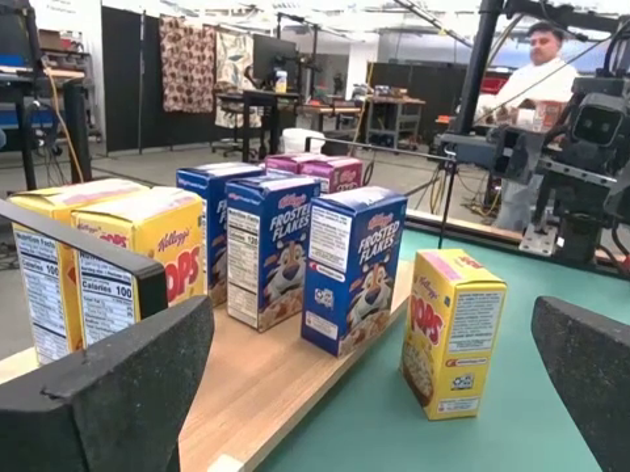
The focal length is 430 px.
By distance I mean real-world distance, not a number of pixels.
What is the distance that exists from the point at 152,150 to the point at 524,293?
4722 millimetres

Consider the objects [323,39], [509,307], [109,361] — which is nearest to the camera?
[109,361]

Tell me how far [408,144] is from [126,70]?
2.94 meters

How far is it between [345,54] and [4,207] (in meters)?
4.65

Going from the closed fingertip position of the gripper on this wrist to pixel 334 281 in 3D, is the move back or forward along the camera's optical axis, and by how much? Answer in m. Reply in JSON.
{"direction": "forward", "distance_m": 0.205}

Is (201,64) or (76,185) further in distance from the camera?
(201,64)

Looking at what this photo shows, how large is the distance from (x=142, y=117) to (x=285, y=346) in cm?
474.3

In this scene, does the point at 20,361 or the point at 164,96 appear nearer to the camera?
the point at 20,361

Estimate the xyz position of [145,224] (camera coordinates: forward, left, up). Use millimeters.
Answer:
(235, 92, 6)

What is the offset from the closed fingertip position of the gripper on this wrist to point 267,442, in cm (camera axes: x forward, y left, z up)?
(14.1, 4.4, -10.1)

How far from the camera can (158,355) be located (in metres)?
0.08

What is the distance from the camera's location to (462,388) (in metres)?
0.32

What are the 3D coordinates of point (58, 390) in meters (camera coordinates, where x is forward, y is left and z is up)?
(0.062, 0.037, -0.022)

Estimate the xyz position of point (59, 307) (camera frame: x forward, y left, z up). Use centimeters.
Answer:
(25.2, 14.7, -4.2)

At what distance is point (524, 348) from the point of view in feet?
1.44

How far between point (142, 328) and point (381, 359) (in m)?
0.35

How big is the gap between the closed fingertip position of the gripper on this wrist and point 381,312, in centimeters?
25.6

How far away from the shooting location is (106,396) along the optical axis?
6.7 centimetres

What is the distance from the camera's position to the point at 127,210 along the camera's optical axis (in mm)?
243

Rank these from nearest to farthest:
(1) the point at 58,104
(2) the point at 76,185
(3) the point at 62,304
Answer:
(3) the point at 62,304, (2) the point at 76,185, (1) the point at 58,104

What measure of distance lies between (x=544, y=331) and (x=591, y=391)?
0.02 metres

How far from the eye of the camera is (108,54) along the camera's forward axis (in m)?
4.17

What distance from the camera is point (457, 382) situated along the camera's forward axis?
32.1 cm

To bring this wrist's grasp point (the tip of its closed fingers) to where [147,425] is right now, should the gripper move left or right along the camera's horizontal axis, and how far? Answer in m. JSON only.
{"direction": "left", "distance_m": 0.046}

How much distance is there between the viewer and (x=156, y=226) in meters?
0.24

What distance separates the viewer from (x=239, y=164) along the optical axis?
0.40 meters

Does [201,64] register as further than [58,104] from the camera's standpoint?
Yes
